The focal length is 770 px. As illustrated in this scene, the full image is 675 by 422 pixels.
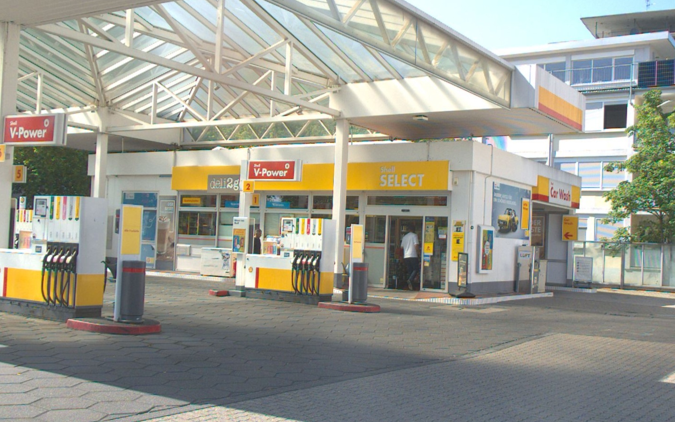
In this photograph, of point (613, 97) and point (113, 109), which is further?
point (613, 97)

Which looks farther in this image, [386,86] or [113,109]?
[113,109]

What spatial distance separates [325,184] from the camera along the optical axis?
24.1 m

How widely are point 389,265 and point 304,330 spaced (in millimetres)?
10512

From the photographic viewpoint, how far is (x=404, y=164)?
2262 centimetres

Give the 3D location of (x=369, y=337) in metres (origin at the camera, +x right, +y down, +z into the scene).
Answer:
(0.54, 2.01, 12.76)

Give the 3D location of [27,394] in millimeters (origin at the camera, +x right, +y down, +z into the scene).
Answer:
(-2733, 1540, 6826)

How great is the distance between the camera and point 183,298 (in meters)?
17.8

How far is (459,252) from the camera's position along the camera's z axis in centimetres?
2165

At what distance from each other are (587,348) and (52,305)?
8701 millimetres

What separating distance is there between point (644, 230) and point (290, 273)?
2517cm

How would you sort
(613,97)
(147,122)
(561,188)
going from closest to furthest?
(561,188), (147,122), (613,97)

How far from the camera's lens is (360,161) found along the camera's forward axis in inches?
926

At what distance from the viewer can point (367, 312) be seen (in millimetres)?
16659

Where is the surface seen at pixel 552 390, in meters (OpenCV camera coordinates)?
(2.38, 1.89, 8.39)

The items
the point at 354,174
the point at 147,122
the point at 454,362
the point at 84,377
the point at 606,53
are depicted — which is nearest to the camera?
the point at 84,377

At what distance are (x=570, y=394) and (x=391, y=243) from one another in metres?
20.5

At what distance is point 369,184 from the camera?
2326 centimetres

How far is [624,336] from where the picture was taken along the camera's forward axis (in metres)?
13.7

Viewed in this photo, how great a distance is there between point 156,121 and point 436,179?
11348mm

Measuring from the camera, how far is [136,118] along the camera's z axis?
99.6ft

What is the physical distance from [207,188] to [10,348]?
17746 millimetres

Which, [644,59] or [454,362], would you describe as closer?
[454,362]
